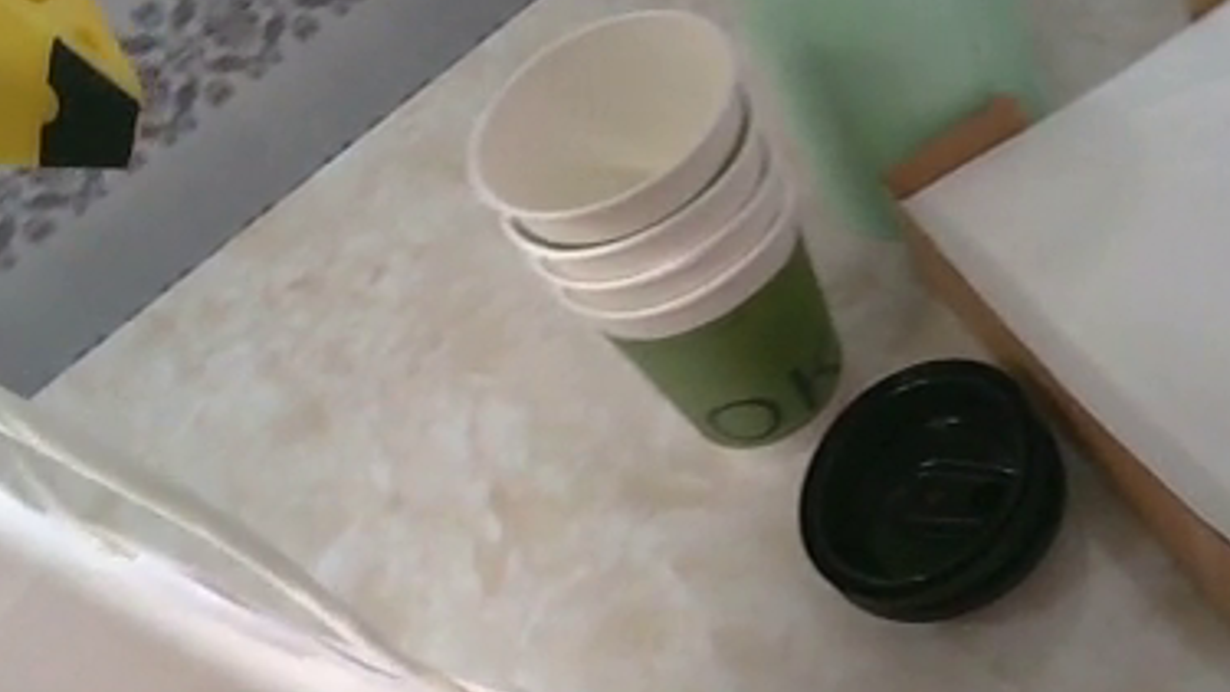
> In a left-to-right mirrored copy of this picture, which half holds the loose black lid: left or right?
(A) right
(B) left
B
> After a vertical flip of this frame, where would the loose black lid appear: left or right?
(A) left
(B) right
B
